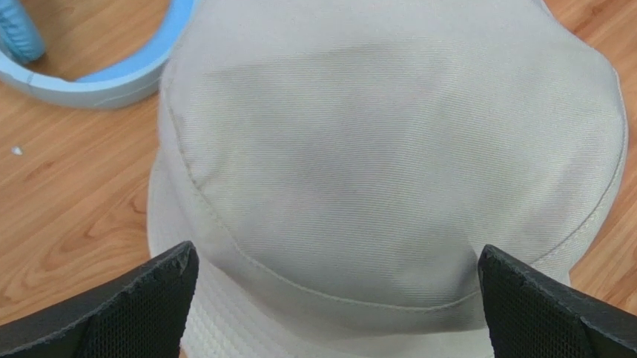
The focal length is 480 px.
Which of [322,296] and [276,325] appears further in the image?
[276,325]

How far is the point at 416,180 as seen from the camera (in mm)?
143

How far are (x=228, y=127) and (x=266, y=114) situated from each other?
13 mm

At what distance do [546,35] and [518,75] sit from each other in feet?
0.07

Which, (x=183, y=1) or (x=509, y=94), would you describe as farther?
(x=183, y=1)

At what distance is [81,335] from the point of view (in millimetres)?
85

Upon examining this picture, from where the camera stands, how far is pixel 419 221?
141mm

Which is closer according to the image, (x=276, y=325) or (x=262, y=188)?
(x=262, y=188)

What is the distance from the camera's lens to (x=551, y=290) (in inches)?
4.03

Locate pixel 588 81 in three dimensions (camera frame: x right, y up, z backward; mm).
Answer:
(90, 33, -157)

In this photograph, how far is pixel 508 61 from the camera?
154 mm

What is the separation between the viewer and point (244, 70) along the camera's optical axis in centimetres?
15.9

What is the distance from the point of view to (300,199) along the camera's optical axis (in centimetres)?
15.0

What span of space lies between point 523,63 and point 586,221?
55 mm

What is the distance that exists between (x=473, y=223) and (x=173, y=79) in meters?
0.11

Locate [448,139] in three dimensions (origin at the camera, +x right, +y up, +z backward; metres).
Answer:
(0.040, 0.012, -0.145)

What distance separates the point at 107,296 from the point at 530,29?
14.9 cm

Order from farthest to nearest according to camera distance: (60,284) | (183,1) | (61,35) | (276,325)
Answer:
(61,35), (183,1), (60,284), (276,325)

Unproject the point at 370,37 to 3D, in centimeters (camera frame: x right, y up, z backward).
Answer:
(1.7, 4.6, -15.7)

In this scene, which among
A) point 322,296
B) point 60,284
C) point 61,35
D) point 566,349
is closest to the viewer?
point 566,349

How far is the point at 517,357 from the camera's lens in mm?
114

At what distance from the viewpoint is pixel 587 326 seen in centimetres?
8.2

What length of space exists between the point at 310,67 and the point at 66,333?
10.5cm
